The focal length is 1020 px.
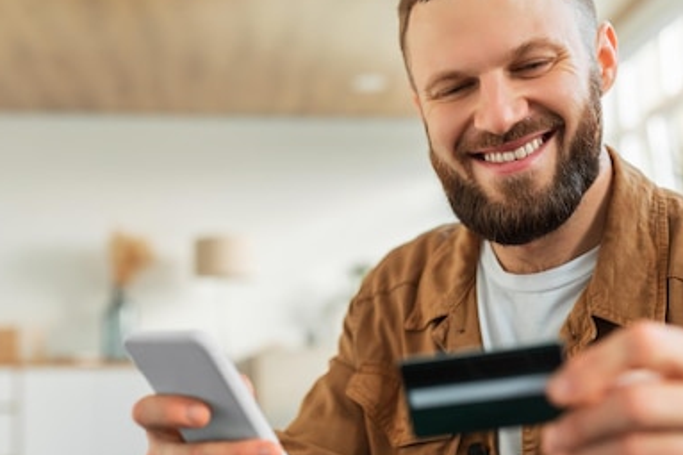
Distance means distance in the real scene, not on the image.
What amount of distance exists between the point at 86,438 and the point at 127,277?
47.4 inches

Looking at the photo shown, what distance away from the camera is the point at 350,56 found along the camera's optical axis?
590 centimetres

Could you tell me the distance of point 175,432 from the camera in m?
1.08

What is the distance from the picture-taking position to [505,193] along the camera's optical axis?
1.37 metres

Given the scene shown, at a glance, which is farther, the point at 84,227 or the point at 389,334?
the point at 84,227

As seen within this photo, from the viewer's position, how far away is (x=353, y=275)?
7.21m

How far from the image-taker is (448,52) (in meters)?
1.35

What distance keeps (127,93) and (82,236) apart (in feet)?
3.68

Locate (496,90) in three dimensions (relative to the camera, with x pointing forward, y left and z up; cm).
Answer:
(133, -20, 18)

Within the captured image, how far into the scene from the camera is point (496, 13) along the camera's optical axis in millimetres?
1332

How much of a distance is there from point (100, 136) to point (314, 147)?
1545 mm

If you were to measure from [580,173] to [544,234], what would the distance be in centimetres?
9

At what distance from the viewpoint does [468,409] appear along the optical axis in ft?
2.47

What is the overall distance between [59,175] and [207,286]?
4.29ft

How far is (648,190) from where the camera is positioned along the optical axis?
1390 millimetres

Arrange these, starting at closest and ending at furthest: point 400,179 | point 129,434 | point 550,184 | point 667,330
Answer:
point 667,330, point 550,184, point 129,434, point 400,179

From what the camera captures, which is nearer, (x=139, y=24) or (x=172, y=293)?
(x=139, y=24)

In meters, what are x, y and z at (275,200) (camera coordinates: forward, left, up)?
(7.35, 0.48, 0.19)

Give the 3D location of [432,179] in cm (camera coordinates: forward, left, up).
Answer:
(756, -67, 36)

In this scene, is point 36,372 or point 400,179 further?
point 400,179

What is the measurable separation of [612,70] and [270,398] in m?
1.12

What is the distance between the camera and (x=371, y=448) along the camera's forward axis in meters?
1.49

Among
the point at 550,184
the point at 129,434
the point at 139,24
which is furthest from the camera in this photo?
the point at 129,434
